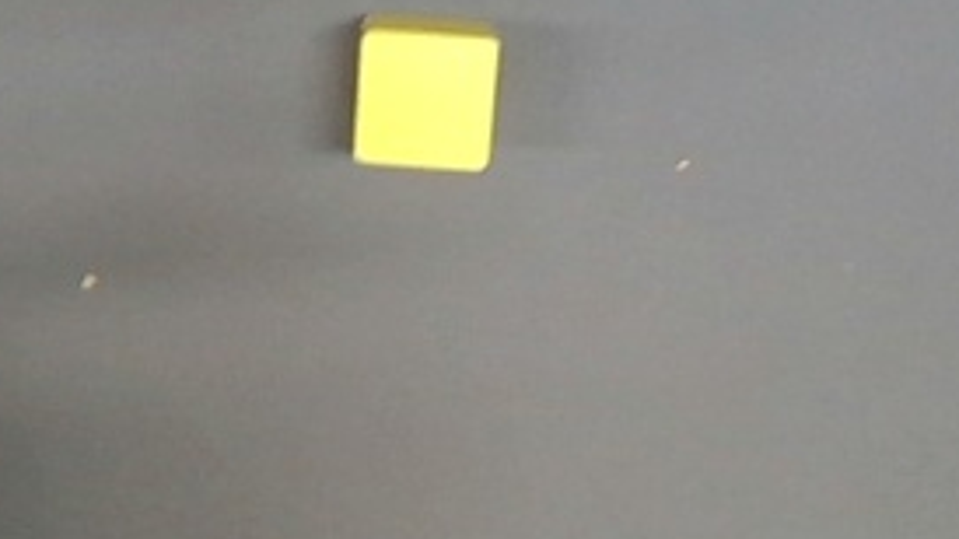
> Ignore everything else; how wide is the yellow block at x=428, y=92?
5.1 centimetres
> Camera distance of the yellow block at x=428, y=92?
49.6 centimetres
